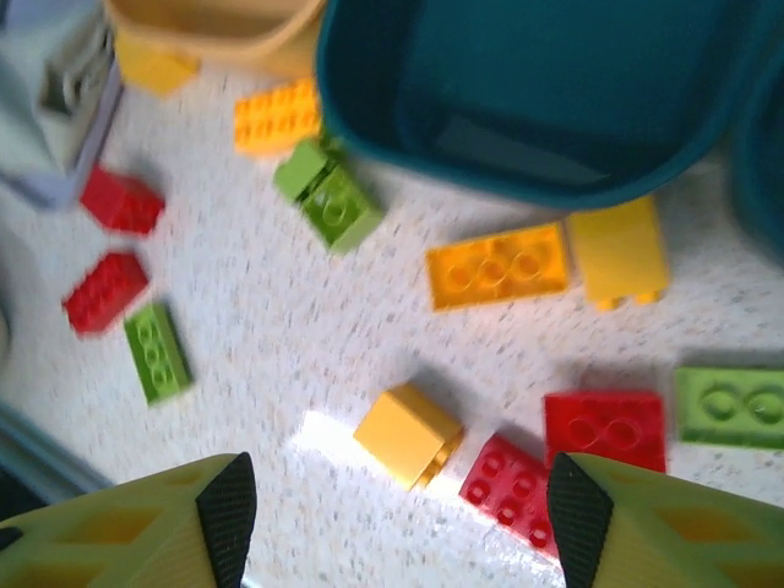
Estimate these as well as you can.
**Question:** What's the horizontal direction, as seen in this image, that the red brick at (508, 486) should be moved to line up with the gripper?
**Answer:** Left.

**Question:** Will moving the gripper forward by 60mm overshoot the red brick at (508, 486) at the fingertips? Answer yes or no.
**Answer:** No.

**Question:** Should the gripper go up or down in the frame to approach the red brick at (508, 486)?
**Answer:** Down.

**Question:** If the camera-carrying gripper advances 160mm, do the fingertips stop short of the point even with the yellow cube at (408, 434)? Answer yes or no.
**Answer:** No.

